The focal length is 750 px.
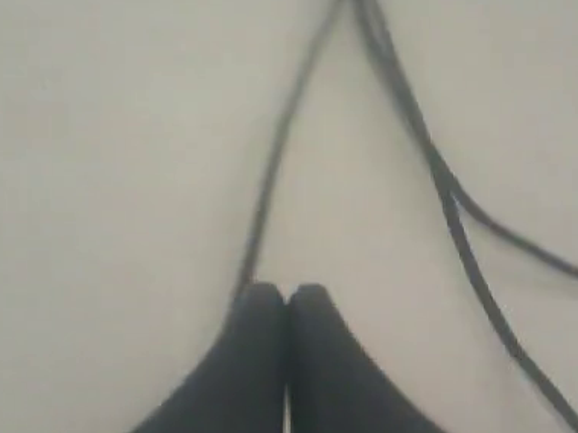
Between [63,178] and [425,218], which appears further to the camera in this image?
[425,218]

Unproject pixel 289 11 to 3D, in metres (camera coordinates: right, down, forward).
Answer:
(0.001, -0.140, 0.502)

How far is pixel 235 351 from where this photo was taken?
0.310ft

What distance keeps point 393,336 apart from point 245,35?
8.48 inches

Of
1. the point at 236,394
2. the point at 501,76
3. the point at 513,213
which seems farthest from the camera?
the point at 501,76

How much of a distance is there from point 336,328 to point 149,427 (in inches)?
1.24

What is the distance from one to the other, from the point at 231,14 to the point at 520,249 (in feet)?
0.764

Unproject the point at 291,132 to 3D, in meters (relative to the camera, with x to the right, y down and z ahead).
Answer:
(0.001, -0.049, 0.436)

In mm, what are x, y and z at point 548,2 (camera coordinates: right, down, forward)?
(218, -180, 619)

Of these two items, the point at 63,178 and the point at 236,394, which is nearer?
the point at 236,394

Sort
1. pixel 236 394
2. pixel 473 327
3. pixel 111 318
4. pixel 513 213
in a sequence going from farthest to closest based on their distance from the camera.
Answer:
1. pixel 513 213
2. pixel 473 327
3. pixel 111 318
4. pixel 236 394

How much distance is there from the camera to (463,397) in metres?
0.369

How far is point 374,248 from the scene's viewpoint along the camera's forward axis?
0.404 m

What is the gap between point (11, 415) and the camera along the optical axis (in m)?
0.298

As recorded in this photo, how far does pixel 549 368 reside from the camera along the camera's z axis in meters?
0.396

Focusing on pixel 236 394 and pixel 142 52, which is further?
pixel 142 52

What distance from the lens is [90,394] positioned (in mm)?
312

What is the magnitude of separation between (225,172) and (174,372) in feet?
0.386

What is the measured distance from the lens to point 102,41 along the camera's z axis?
428mm

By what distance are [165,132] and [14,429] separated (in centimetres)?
17.0

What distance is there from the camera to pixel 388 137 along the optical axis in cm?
45.9

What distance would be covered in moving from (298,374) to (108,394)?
241mm

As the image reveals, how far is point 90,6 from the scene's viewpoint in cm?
44.1
